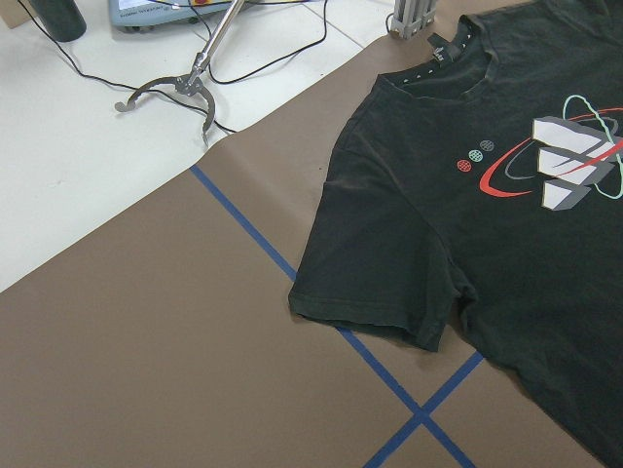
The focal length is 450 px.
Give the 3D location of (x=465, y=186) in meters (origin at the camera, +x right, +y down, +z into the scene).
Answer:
(0.188, -0.061, 0.555)

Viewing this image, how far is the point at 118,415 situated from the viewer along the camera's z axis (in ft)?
1.474

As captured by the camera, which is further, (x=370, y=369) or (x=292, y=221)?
(x=292, y=221)

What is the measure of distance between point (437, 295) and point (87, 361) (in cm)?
37.2

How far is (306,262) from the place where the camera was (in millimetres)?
515

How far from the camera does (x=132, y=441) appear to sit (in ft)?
1.437

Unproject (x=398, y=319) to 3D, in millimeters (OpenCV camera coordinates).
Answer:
(91, 87, 477)

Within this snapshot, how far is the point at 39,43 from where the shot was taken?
2.833 ft

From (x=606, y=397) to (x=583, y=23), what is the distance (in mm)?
549

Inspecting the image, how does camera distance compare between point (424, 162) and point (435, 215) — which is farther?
point (424, 162)

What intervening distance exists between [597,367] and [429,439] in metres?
0.184

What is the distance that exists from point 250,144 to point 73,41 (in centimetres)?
52.5

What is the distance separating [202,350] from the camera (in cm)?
47.6

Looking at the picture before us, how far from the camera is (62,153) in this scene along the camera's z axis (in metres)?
0.736

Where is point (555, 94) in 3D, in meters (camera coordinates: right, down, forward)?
(0.333, -0.195, 0.618)

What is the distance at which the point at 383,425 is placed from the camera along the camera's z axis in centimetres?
43.6

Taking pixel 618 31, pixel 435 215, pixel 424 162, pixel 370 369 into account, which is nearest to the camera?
pixel 370 369

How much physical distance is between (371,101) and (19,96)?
63.0 centimetres

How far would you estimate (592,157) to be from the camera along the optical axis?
569 mm

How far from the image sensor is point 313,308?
0.490 meters

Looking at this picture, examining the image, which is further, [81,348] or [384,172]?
[384,172]

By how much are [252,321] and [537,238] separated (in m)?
0.336

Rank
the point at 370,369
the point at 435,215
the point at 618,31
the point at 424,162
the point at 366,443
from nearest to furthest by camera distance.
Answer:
the point at 366,443 → the point at 370,369 → the point at 435,215 → the point at 424,162 → the point at 618,31
